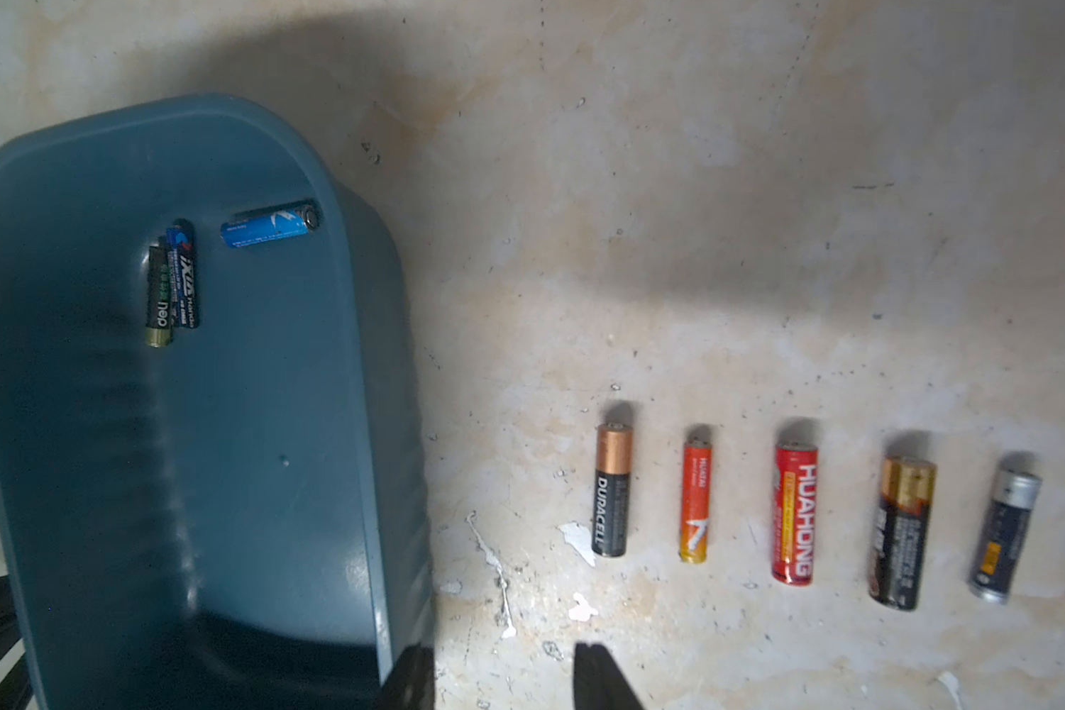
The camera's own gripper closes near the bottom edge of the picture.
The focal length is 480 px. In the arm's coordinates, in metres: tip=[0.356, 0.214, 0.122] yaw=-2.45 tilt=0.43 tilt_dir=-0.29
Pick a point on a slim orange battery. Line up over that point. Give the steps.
Slim orange battery: at (697, 447)
Spot straight below the gripper: (558, 503)
Offset right in the image ≈ 0.051 m
Offset up in the image ≈ 0.028 m
Image right, in the arm's axes = (cos(yaw), sin(yaw)) = (cos(-2.45), sin(-2.45)) = (-0.770, -0.638)
Image up, in the arm's axes = (-sin(yaw), cos(yaw)) = (0.638, -0.770)
Move = offset right × image right + offset up × image up = 0.051 × (-0.770, -0.638) + 0.028 × (0.638, -0.770) = (-0.021, -0.054) m
Goal = tip + move = (0.356, 0.214) + (-0.021, -0.054) = (0.335, 0.160) m
Distance to move = √((-0.021)² + (-0.054)²) = 0.058 m
Lined up before moving (within 0.02 m)? 0.058 ≥ 0.02, so no
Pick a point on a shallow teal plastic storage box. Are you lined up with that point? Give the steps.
Shallow teal plastic storage box: at (210, 489)
Spot straight below the gripper: (558, 503)
Offset right in the image ≈ -0.172 m
Offset up in the image ≈ -0.006 m (measured parallel to the ground, though from here the point appears above the landing spot)
Image right, in the arm's axes = (cos(yaw), sin(yaw)) = (cos(-2.45), sin(-2.45)) = (-0.770, -0.638)
Image up, in the arm's axes = (-sin(yaw), cos(yaw)) = (0.638, -0.770)
Move = offset right × image right + offset up × image up = -0.172 × (-0.770, -0.638) + (-0.006) × (0.638, -0.770) = (0.129, 0.114) m
Goal = tip + move = (0.356, 0.214) + (0.129, 0.114) = (0.485, 0.328) m
Distance to move = √(0.129² + 0.114²) = 0.172 m
Lined up (within 0.02 m)? 0.172 ≥ 0.02, so no
